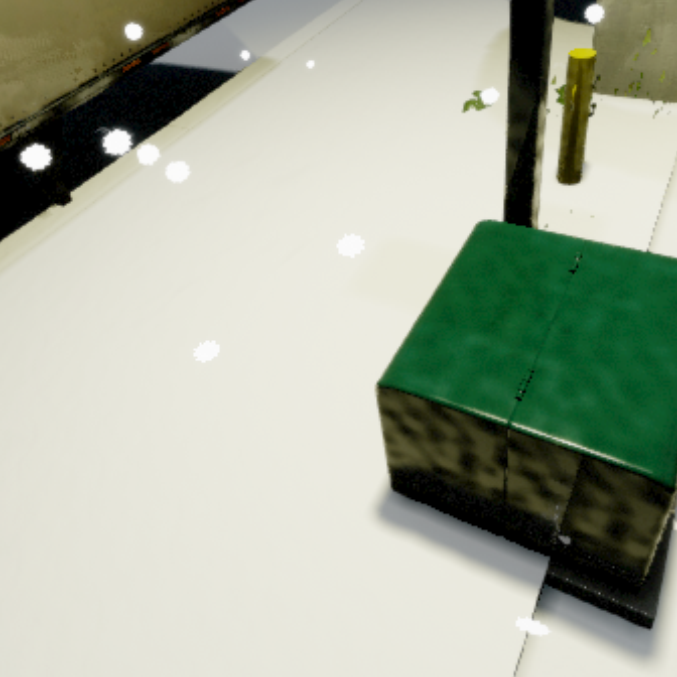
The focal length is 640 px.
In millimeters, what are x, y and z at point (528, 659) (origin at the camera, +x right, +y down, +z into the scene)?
(909, 1491, 3241)

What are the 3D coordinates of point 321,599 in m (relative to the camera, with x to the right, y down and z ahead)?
(-0.08, 1.28, 3.43)

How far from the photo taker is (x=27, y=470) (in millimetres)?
4233

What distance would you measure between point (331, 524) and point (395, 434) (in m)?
0.73

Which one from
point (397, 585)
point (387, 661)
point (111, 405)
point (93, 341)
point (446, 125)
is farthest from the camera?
point (446, 125)

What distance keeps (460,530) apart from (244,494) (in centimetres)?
124

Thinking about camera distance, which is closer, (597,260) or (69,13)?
(597,260)

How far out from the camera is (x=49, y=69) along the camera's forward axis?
5.53 m

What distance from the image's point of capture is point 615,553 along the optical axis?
3053 mm

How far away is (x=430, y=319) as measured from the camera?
3.28 meters

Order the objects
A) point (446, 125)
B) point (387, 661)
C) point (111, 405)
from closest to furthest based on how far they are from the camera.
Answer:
point (387, 661) < point (111, 405) < point (446, 125)

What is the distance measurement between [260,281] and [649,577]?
330 centimetres

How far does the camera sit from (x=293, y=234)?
5.56 metres

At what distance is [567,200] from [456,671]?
3767 mm

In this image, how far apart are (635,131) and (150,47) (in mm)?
4933

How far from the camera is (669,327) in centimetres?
302

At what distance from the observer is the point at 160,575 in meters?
3.64

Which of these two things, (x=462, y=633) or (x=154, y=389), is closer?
(x=462, y=633)

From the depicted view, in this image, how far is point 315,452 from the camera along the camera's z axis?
403 centimetres

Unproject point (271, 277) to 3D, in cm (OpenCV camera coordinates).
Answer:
(-54, -53, 519)

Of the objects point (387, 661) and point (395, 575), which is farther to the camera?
point (395, 575)

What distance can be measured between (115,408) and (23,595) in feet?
4.00

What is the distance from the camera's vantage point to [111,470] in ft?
13.6
